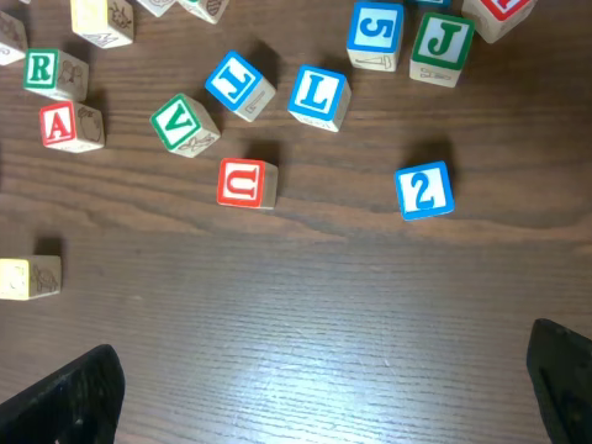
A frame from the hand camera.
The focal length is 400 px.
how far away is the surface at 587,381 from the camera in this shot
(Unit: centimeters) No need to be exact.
7 cm
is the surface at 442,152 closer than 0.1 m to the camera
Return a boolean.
false
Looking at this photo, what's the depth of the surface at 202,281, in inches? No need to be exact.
12 in
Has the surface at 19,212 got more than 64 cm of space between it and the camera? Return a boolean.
false
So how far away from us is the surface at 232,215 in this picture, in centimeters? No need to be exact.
29 cm
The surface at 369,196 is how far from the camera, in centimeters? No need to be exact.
27 cm
